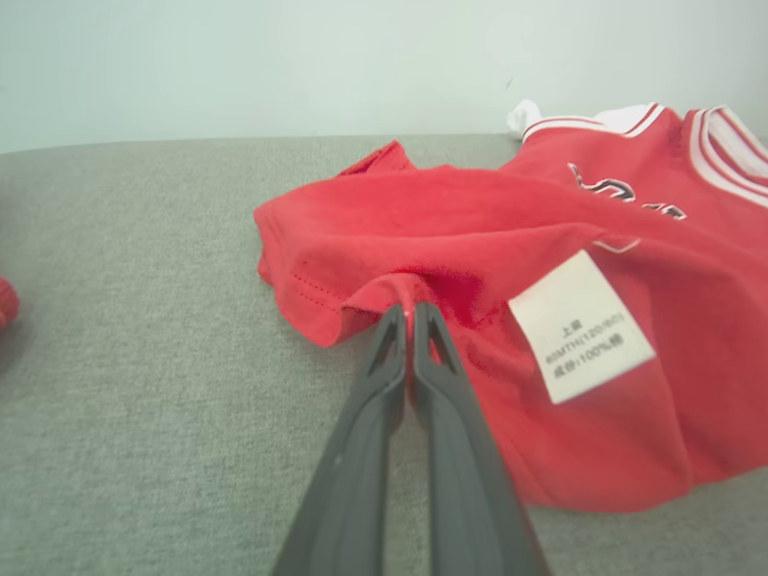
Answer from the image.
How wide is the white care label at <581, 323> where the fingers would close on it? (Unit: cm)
2.6

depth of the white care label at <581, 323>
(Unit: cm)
10.1

